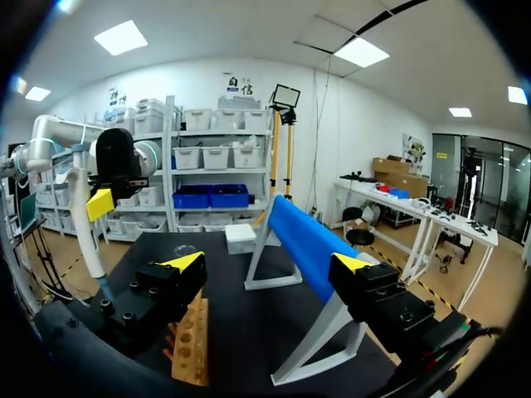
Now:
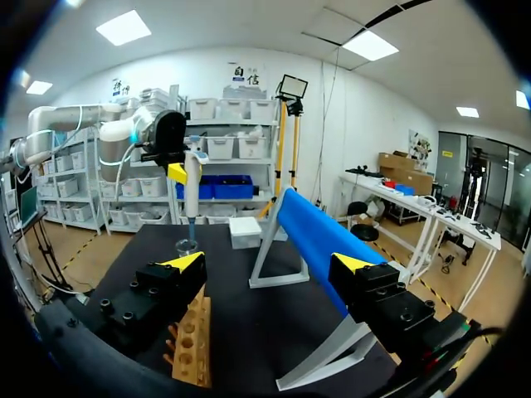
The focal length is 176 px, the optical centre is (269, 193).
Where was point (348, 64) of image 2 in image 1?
[340, 71]
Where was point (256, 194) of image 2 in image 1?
[252, 203]
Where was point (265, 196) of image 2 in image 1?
[261, 205]
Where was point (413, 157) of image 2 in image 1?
[407, 160]
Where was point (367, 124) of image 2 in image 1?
[361, 130]
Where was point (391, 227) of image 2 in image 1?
[387, 231]
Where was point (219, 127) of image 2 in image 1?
[214, 137]
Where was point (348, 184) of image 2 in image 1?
[342, 190]
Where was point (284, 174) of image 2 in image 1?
[278, 182]
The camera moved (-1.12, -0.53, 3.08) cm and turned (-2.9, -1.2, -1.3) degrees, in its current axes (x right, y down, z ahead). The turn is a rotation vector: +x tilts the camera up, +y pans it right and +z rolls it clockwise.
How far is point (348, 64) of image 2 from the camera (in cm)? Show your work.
Match in image 1: (340, 71)
Lens distortion: too large to triangulate
Depth ≈ 207.2 cm
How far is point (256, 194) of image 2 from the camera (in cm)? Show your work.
Match in image 1: (252, 203)
Lens distortion: small
Without the rotation = (252, 203) rotated by (2.9, 1.2, 1.3) degrees = (256, 194)
Disparity in x = 256 − 256 = 0 px, too small to triangulate
Depth ≈ 200.8 cm
